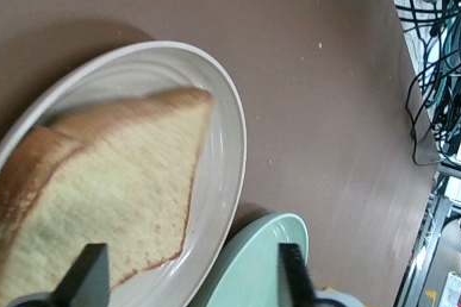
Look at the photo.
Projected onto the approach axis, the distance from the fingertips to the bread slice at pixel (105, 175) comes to 0.064 m.
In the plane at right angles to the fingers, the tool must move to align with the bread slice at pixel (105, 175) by 0.047 m left and 0.015 m up.
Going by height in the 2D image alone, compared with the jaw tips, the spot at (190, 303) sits lower.
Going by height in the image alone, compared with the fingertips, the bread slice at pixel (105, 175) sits higher.
